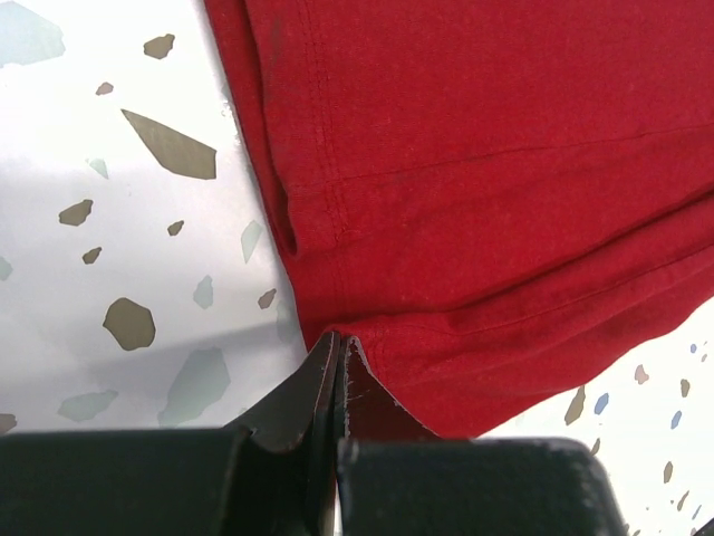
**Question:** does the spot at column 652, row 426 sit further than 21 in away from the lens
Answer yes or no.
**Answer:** No

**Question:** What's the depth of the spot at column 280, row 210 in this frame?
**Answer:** 15.8 cm

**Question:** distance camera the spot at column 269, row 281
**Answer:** 16.6 cm

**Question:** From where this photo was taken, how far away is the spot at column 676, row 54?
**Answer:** 24.3 cm

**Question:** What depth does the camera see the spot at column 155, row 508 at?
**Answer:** 3.0 cm

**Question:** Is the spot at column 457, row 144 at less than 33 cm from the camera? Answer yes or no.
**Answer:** Yes

